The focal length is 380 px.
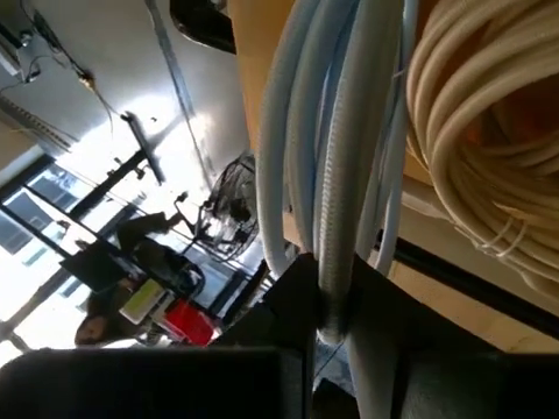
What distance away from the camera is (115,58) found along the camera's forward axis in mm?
2224

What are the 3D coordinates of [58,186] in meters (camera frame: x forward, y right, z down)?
(4.309, -2.478, -0.255)

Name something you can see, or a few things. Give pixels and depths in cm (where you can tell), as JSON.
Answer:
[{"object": "cream-beige coil", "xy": [524, 151]}, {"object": "silvery-white coil", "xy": [328, 274], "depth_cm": 8.5}]

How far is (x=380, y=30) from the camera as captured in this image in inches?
2.79

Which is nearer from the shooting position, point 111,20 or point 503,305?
point 503,305

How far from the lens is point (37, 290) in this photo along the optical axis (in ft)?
11.959

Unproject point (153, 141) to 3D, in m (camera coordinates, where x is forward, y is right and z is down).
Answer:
(2.748, -0.907, -0.490)

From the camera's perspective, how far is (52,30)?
2.392 metres

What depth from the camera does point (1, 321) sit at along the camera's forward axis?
136.82 inches

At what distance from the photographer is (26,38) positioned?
2.610 metres

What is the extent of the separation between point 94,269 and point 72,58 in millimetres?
1387

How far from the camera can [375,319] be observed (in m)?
0.071

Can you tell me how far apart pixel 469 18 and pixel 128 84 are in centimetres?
255.0

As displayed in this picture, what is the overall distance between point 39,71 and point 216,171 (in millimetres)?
1676

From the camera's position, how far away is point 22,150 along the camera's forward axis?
4307mm

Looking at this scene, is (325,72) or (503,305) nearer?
(325,72)

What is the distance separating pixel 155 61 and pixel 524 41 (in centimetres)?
216.4

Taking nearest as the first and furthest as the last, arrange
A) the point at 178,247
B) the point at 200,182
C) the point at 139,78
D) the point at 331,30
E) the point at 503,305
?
the point at 331,30
the point at 503,305
the point at 139,78
the point at 200,182
the point at 178,247
